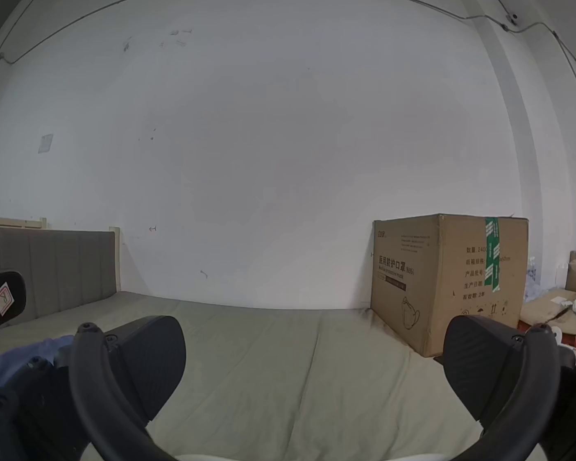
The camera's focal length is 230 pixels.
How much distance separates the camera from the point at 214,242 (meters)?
From the viewpoint of this photo, the point at 214,242 is 1.23 m away.

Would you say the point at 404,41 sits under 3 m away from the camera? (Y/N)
Y.

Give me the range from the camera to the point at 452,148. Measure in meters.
Along the camera's viewing axis, the point at 452,148 is 1.24 m out.

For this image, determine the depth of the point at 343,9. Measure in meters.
From the viewpoint of this photo, the point at 343,9 is 1.24 m away.

